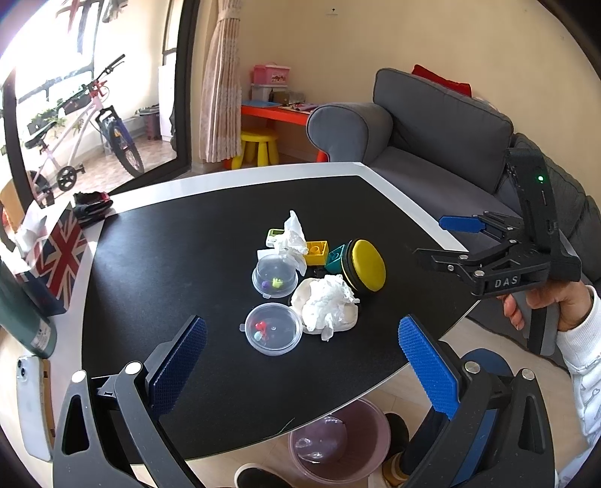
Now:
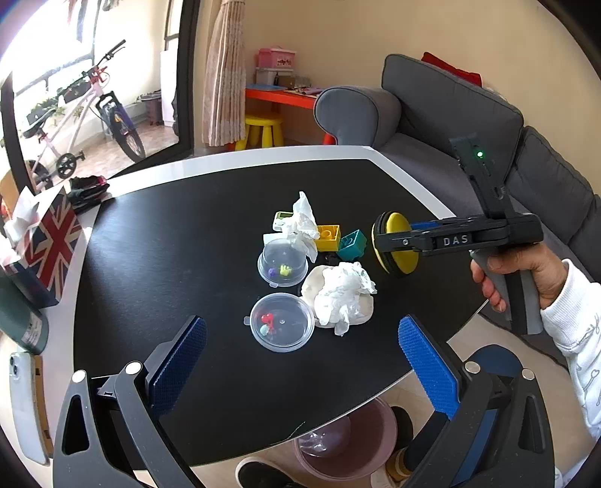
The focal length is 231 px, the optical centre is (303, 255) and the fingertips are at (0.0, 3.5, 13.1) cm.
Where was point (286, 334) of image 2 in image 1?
[277, 339]
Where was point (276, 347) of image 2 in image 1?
[269, 350]
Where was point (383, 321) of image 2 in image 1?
[366, 328]
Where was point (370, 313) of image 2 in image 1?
[355, 320]
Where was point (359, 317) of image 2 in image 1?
[343, 324]
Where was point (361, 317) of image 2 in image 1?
[345, 324]
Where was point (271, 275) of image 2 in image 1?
[264, 287]
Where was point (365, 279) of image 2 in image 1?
[346, 290]
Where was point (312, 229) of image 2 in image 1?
[301, 246]
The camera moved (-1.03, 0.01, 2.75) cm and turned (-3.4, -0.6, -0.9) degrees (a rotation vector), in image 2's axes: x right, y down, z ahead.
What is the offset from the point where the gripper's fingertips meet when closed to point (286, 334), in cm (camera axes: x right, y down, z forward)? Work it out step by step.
Same point in image 1: (277, 339)
Lens distortion: too large to triangulate
Depth ≈ 22.1 cm
Right of the camera ≈ -1.7 cm
Down from the camera ≈ 7.9 cm
Offset = (right, down, depth) - fingertips = (-1.7, 7.9, 22.1) - (0.0, 3.5, 13.1) = (-1.7, 4.4, 9.0) cm
Between the fingers? no
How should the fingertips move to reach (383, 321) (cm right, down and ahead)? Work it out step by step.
Same point in image 1: (366, 328)
Lens distortion: too large to triangulate
Depth ≈ 24.9 cm
Right of the camera ≈ 9.3 cm
Down from the camera ≈ 7.7 cm
Offset = (right, down, depth) - fingertips = (9.3, 7.7, 24.9) - (0.0, 3.5, 13.1) = (9.3, 4.2, 11.8) cm
Between the fingers? no
